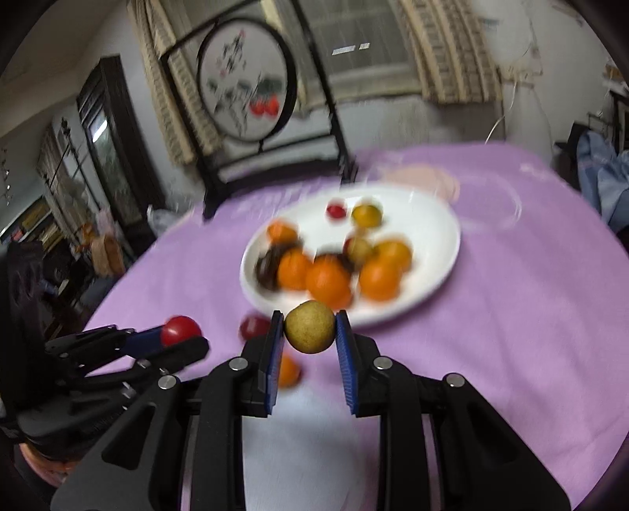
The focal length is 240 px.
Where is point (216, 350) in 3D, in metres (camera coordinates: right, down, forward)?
(-0.100, 0.099, 0.227)

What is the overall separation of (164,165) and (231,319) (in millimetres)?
1533

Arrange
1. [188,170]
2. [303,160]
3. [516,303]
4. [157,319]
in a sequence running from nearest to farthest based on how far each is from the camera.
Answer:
[516,303], [157,319], [303,160], [188,170]

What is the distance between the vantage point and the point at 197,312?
28.4 centimetres

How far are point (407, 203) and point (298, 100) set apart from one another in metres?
0.879

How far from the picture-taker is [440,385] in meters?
0.071

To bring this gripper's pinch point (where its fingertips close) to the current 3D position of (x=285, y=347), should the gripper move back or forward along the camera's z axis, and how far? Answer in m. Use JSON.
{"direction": "forward", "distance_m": 0.081}

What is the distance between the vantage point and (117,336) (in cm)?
13.0

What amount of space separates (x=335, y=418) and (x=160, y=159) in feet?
5.602

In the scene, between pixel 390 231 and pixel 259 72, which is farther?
pixel 259 72

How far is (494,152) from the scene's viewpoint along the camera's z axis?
370mm

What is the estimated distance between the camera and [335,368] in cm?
18.2

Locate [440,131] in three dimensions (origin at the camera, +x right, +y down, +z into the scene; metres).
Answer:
(0.558, -0.539, 0.834)

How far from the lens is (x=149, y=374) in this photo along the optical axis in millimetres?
103

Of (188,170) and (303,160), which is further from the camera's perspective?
(188,170)

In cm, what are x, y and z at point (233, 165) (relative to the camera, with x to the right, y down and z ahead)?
(-18.0, -21.1, 51.0)

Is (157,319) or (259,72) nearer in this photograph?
(157,319)

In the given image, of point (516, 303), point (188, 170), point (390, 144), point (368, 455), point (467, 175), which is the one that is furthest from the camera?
point (188, 170)

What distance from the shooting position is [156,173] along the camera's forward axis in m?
1.355

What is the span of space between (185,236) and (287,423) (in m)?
0.457

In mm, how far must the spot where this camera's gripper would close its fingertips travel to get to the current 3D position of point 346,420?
86

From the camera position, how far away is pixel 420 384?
7.3 cm

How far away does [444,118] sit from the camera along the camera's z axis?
0.789 meters

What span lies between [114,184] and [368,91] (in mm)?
1704

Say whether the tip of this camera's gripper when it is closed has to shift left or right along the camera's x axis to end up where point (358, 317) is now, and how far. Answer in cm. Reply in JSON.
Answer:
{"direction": "right", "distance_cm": 3.4}

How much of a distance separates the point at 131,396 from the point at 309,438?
12.3cm

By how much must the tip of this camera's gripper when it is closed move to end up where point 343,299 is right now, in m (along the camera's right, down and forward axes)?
(0.025, 0.000, 0.071)
